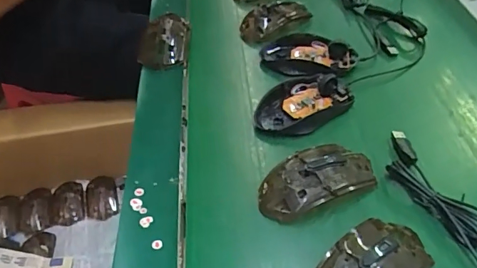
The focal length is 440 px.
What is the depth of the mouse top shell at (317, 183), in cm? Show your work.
Endpoints: (258, 209), (368, 159)
Real span ≈ 10.6 cm
Span in the image = √((368 − 258)² + (209 − 159)²) = 121 px
Distance = focal length × real span ÷ span in the image = 440 × 10.6 ÷ 121 = 38.5 cm
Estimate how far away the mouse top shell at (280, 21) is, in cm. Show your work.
Endpoints: (239, 35), (305, 6)
Real span ≈ 9.5 cm
Span in the image = √((305 − 239)² + (35 − 6)²) = 72 px
Distance = focal length × real span ÷ span in the image = 440 × 9.5 ÷ 72 = 58.1 cm
